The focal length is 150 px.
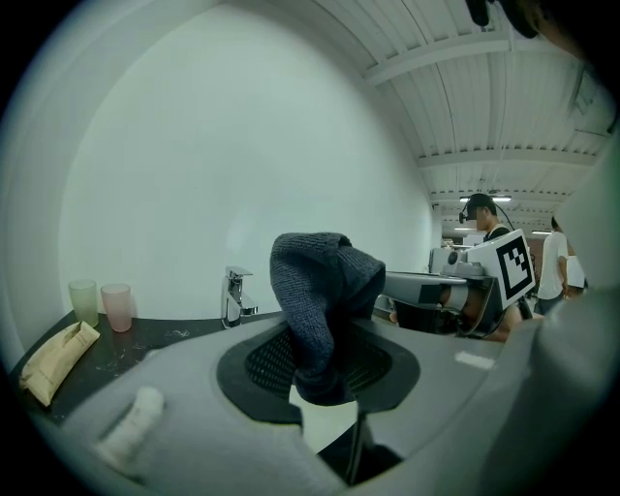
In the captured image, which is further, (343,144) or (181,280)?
(343,144)

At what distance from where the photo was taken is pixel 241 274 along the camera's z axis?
13.10 inches

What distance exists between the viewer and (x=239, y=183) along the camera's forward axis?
398mm

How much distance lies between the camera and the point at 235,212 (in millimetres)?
401

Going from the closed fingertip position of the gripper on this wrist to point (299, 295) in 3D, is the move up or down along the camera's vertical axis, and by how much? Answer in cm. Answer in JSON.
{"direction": "up", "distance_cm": 2.6}

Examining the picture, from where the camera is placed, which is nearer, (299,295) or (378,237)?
(299,295)

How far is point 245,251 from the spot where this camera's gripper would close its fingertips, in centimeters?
38.6

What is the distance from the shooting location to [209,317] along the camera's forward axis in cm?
35.3

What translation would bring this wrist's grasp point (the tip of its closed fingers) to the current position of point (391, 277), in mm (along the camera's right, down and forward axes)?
(77, -20, 33)

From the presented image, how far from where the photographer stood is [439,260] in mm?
3145

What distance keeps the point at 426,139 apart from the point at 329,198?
2.518m

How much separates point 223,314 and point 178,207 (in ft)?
1.070

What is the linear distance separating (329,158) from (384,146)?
0.899 meters

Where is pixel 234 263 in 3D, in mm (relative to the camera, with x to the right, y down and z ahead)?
(-232, 50, 410)

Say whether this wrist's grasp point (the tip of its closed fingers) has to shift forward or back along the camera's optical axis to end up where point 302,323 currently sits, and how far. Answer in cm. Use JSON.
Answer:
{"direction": "back", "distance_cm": 3.4}

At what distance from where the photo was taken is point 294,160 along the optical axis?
520mm

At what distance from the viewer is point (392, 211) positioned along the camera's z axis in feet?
4.166

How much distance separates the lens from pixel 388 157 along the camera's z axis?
3.920 feet

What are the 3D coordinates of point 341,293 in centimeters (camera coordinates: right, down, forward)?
(1.8, 2.8, 8.3)

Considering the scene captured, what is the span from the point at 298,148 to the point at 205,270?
556 mm

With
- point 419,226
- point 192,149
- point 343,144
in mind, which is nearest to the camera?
point 192,149

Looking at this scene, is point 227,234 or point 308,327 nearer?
point 308,327

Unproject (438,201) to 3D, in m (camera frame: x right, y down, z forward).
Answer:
(3.569, -1.286, 3.266)

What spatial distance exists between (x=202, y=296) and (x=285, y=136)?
62.3 centimetres

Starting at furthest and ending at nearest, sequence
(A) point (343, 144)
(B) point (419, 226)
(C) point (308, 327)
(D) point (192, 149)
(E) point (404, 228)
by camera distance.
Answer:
(B) point (419, 226), (E) point (404, 228), (A) point (343, 144), (D) point (192, 149), (C) point (308, 327)

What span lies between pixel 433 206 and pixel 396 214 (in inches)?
142.21

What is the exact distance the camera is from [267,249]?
0.478 m
